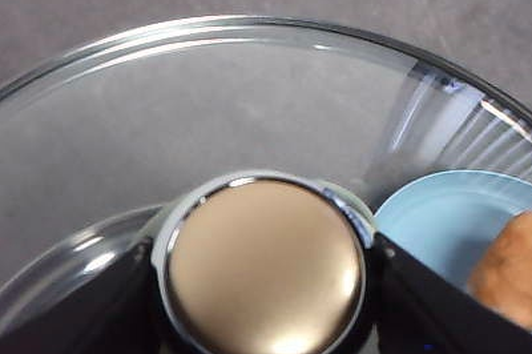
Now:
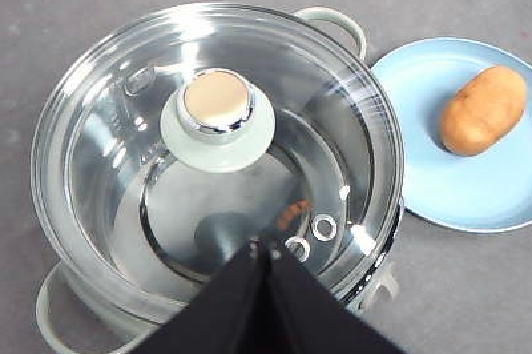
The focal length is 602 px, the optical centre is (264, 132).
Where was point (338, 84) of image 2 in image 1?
hidden
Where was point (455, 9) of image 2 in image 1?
[453, 123]
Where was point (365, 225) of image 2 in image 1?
out of view
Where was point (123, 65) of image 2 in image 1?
hidden
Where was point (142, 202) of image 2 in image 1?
out of view
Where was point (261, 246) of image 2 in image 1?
on the gripper
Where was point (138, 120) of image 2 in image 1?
out of view
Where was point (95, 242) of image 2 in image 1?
out of view
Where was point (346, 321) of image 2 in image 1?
on the gripper
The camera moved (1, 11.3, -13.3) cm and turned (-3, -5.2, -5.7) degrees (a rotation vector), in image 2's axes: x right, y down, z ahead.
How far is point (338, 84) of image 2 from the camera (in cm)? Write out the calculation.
Same point in image 1: hidden, so can't triangulate
Estimated depth ≈ 43.7 cm
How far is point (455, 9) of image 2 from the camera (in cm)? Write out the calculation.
Same point in image 1: (453, 123)
Lens distortion: small
Corrected for the turn = (453, 123) rotated by (3, 5.2, 5.7) degrees = (517, 113)
Disparity in y = 113 − 9 = 104 px
Pixels from centre = 113 − 132 = -19 px
Depth = (focal length × move down − pixels from centre × move ahead) ÷ disparity = (602 × 11.3 − (-19) × (-13.3)) ÷ 104 = (6802.6 − 252.7) ÷ 104 = 6549.9 ÷ 104 = 63.0 cm
